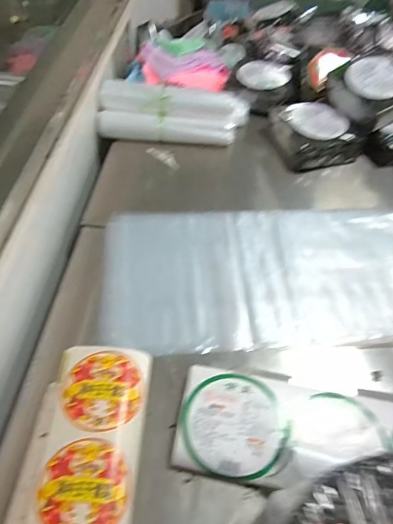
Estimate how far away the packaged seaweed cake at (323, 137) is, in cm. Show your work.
Opposite edges: (269, 134), (365, 134)
True span ≈ 26.5 cm
Span in pixels = 365 − 269 = 96 px
Focal length ≈ 410 px
Depth = focal length × true span ÷ span in pixels = 410 × 26.5 ÷ 96 = 113.2 cm
